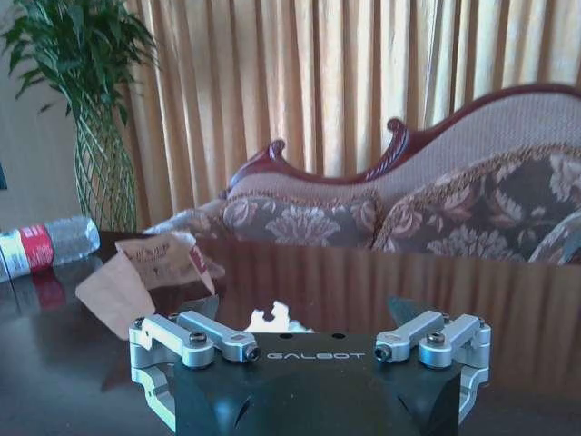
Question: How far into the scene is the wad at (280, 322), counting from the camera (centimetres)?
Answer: about 35.2cm

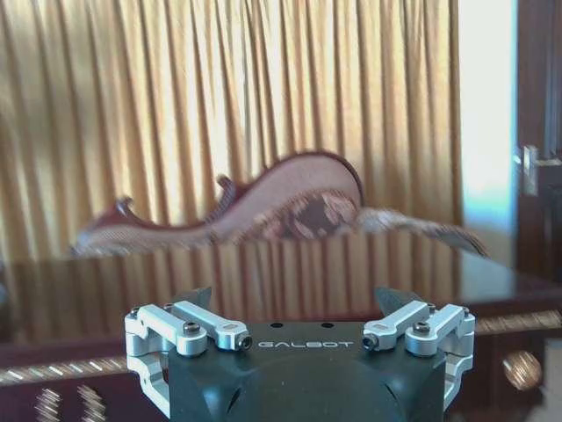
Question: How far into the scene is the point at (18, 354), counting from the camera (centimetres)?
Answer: about 37.1cm

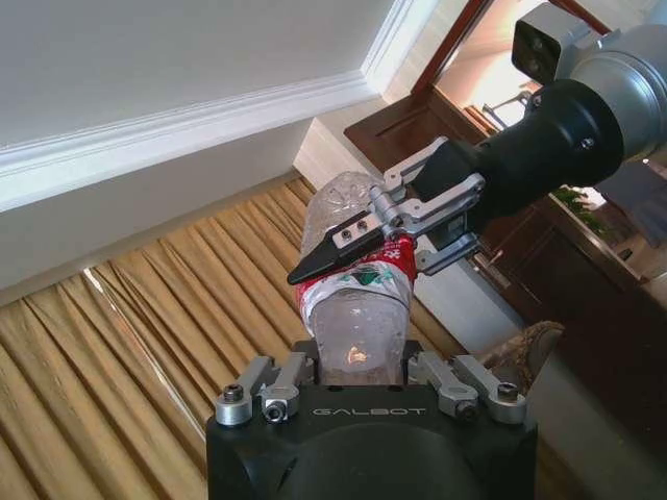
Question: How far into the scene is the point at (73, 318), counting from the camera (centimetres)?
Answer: about 212.6cm

